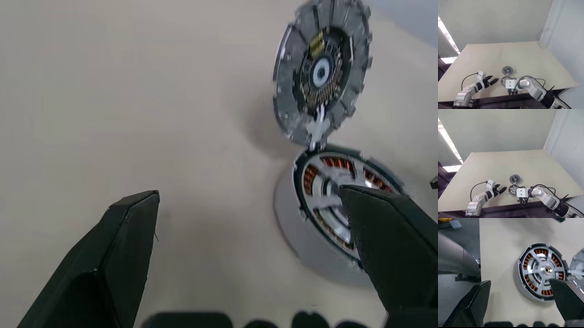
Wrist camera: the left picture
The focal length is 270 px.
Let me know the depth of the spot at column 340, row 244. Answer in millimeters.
134 millimeters

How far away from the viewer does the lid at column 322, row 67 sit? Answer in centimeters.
16.1 centimeters

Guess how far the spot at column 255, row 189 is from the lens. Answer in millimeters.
161 millimeters

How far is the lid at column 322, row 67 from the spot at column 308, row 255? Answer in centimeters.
10.8 centimeters

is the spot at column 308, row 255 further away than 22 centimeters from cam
no

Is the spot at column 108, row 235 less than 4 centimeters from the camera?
no

